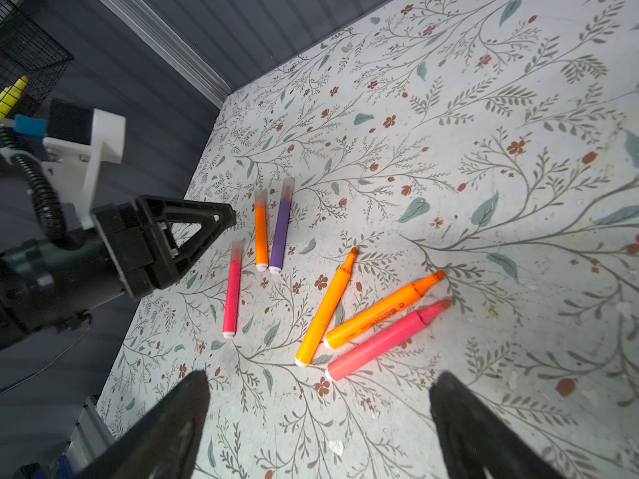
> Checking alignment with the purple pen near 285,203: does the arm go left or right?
Left
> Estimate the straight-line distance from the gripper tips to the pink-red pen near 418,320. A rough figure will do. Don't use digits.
Fourteen centimetres
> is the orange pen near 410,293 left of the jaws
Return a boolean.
False
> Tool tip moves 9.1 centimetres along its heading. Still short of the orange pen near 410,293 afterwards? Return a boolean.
True
